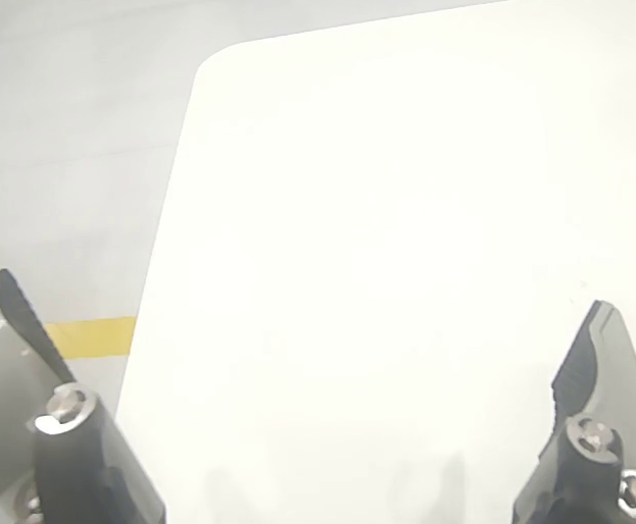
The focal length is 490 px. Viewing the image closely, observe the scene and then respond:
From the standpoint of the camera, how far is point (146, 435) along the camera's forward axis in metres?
0.296

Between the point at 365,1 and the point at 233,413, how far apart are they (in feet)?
6.351

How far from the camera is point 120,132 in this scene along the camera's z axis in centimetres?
171.3

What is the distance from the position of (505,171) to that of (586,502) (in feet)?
1.092

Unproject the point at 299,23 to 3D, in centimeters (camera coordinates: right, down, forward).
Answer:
(-6.9, -89.7, 187.0)

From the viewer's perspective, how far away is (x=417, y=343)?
299 mm

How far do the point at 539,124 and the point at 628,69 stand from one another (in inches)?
4.32

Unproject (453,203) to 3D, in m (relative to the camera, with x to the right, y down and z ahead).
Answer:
(0.100, -0.043, 0.360)

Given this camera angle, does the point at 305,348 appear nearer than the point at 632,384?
No

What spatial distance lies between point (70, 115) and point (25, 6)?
1165mm

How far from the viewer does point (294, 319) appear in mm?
325

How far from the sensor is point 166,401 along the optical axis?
1.007 ft

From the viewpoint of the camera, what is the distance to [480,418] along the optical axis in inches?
10.43

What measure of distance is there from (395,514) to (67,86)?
2.157 metres

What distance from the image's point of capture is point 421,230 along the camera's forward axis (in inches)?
13.79

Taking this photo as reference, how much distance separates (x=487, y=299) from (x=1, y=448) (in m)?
0.281

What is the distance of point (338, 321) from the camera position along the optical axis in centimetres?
31.9

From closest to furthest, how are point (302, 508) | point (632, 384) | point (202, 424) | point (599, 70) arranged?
point (632, 384) < point (302, 508) < point (202, 424) < point (599, 70)

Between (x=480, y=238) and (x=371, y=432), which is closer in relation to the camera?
(x=371, y=432)

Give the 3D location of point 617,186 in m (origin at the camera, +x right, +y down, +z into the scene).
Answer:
(0.214, -0.055, 0.342)

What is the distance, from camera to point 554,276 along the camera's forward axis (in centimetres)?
30.8

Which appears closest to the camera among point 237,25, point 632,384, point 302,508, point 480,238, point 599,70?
point 632,384
